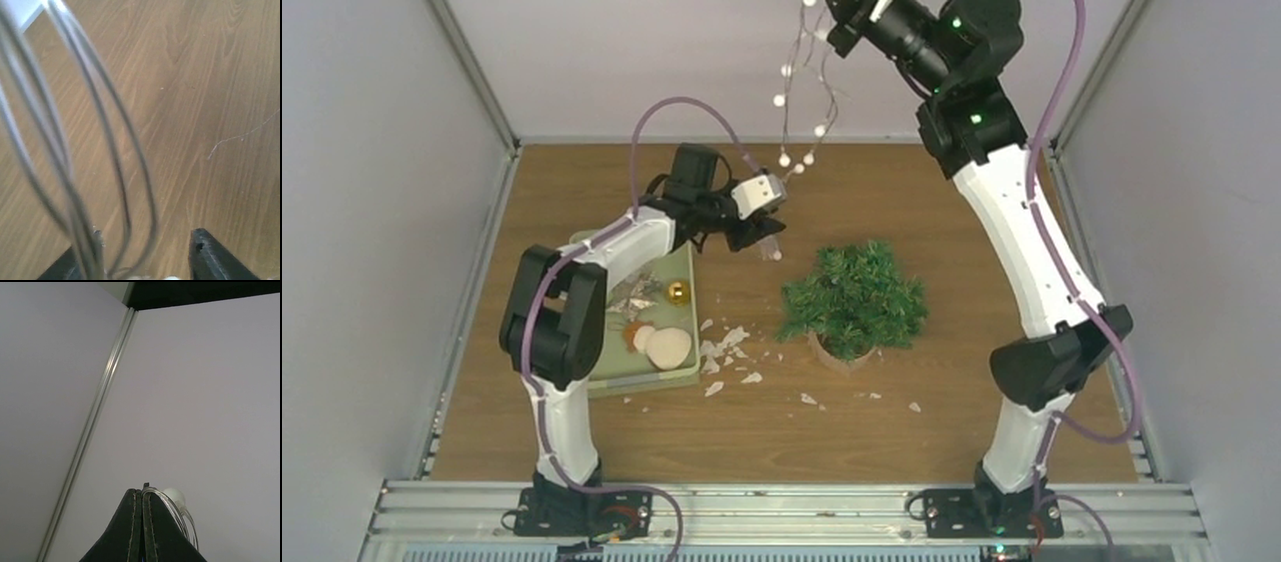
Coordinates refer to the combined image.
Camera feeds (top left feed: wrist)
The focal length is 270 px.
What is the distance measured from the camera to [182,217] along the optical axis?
225mm

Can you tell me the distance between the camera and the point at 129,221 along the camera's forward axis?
0.742ft

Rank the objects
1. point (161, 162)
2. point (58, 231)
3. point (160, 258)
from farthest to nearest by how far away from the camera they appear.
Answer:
point (161, 162), point (58, 231), point (160, 258)

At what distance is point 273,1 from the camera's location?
376 millimetres

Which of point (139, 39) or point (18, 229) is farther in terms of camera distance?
point (139, 39)

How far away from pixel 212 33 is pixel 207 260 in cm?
34.0

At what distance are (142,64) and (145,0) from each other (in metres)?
0.14

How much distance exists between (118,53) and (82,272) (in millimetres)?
320

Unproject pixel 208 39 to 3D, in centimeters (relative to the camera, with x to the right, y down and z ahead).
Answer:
(8.8, -12.9, 34.8)

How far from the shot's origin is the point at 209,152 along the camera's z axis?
257 mm

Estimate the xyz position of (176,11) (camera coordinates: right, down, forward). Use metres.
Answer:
(0.052, -0.185, 0.391)

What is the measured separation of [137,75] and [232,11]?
0.17 m

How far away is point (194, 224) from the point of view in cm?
22.1

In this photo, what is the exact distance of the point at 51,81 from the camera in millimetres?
341

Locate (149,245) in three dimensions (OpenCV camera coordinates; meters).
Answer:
(0.007, 0.086, 0.216)

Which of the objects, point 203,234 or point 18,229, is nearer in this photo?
point 203,234

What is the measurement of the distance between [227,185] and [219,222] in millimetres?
35

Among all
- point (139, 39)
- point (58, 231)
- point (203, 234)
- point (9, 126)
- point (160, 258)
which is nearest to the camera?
point (203, 234)

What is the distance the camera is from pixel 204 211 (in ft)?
0.74

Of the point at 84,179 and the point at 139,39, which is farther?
the point at 139,39

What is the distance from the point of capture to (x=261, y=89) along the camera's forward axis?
0.956 feet

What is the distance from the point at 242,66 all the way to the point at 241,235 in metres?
0.20

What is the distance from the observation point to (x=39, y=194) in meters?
0.25
